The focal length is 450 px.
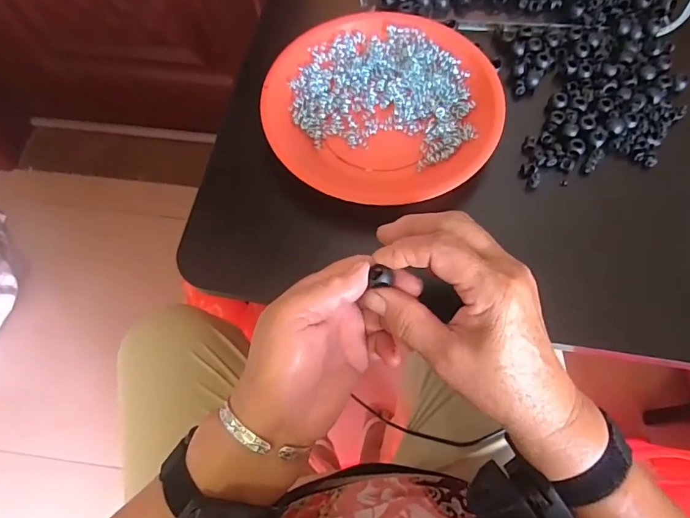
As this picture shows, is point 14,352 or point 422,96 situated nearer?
point 422,96

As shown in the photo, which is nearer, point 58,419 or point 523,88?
point 523,88

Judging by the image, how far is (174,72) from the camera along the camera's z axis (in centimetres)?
114.9

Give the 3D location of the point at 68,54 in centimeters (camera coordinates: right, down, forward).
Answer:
(-67.1, -49.7, 112.3)

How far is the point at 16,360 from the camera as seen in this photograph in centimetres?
119.5

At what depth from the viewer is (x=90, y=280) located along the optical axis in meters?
1.315

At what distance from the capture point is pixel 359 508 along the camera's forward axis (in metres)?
0.332

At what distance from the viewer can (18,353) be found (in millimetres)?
1200

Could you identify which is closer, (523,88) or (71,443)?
(523,88)

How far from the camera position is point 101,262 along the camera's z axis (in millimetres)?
1314

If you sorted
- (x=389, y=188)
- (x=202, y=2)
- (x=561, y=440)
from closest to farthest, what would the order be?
1. (x=561, y=440)
2. (x=389, y=188)
3. (x=202, y=2)

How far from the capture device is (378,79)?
399 mm

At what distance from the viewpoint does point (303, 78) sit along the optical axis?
0.393 metres

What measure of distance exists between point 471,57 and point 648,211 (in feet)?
1.319

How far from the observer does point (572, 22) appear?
1.362 ft

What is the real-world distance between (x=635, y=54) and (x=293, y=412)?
1.391ft

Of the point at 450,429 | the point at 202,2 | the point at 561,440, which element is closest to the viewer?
the point at 561,440

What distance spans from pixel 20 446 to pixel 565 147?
1.362 meters

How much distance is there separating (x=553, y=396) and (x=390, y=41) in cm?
32.4

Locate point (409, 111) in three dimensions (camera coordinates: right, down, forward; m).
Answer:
(0.056, -0.127, 0.386)

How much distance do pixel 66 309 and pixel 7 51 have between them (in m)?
0.657

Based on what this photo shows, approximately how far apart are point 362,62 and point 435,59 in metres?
0.065

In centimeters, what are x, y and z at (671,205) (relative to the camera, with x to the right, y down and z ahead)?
(43.5, -7.1, 58.3)
